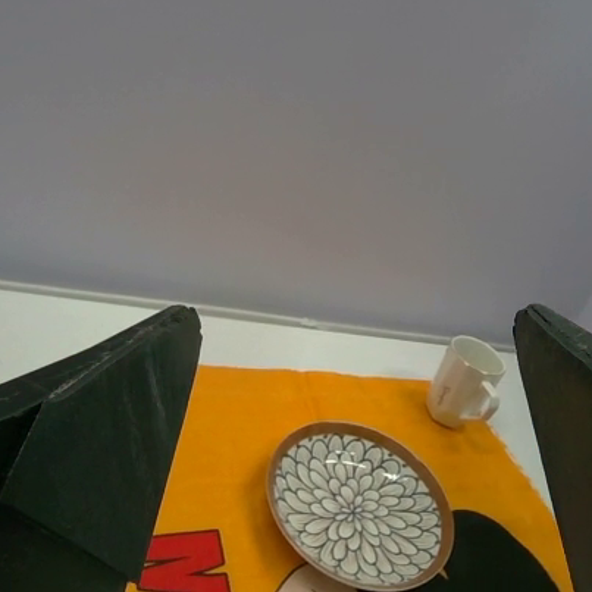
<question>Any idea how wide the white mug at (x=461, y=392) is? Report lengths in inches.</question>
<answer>3.6 in</answer>
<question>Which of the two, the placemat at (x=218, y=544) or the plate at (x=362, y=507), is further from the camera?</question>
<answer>the plate</answer>
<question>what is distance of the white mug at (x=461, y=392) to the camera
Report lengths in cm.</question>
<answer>77.1 cm</answer>
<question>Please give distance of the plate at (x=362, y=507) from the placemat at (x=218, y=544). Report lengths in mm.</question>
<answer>160 mm</answer>
